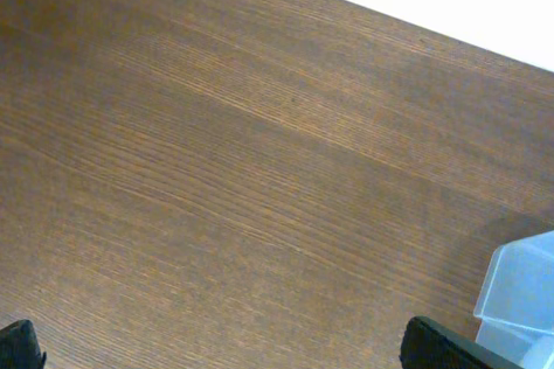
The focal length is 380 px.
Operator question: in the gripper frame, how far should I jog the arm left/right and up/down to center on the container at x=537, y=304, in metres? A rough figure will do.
Right 0.25m; down 0.14m.
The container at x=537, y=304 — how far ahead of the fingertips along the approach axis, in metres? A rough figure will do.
0.17m.
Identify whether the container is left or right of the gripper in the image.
Right.
